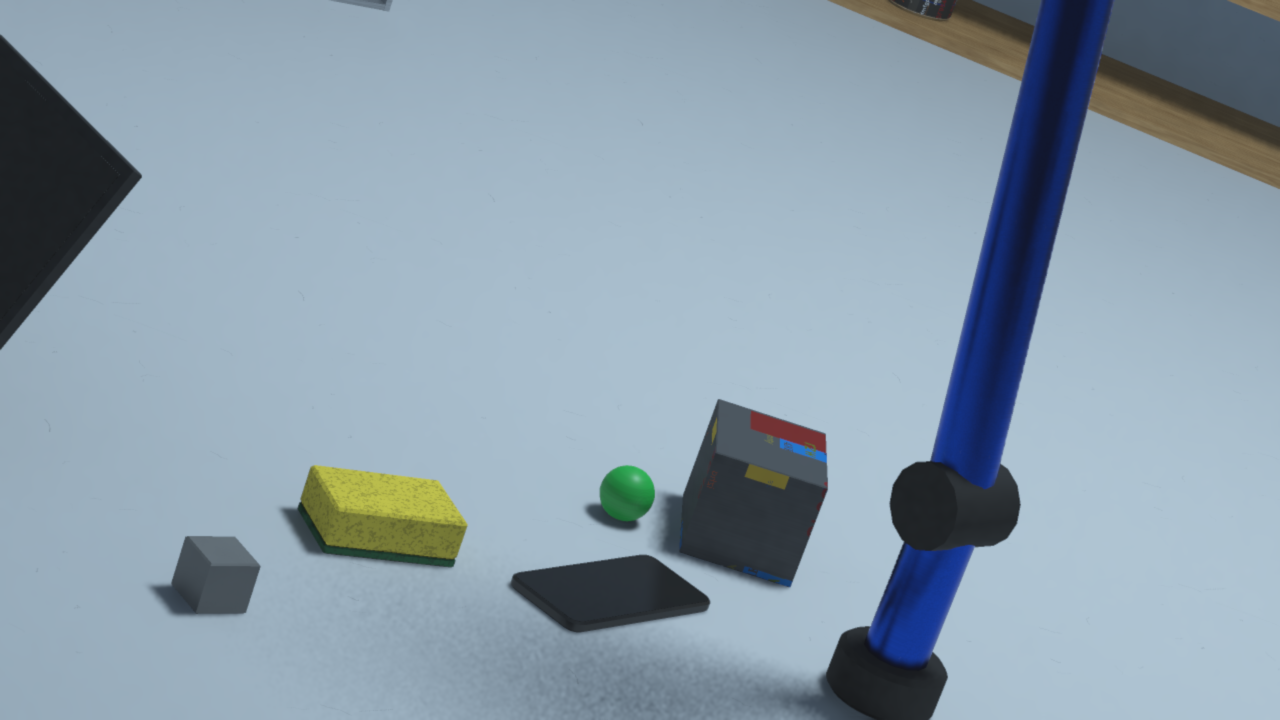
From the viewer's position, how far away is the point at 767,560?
232.2 centimetres

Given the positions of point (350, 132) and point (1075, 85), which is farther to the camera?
point (350, 132)

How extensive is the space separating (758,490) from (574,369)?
321 mm

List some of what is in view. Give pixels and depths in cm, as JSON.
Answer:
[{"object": "cube", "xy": [215, 574], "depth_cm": 199.3}, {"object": "sponge", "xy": [381, 516], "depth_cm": 213.8}]

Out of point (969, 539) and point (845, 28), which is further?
point (845, 28)

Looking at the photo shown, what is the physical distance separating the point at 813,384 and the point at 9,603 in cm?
95.4

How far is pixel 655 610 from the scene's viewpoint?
2.201 metres

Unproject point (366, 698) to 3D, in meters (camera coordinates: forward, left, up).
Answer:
(1.973, 0.165, -0.204)

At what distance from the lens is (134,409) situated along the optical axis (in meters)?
2.245

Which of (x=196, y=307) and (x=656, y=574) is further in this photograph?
(x=196, y=307)

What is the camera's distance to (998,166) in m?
3.543

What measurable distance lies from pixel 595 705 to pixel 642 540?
27.5 centimetres

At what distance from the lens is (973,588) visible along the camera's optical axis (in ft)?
7.998

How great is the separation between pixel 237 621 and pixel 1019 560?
0.741 meters

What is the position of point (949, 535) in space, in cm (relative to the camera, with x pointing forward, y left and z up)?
(212.0, -20.0, -11.3)

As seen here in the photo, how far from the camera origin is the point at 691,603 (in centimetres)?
223.0

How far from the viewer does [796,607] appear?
230.1cm

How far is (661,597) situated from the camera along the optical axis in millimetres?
2223
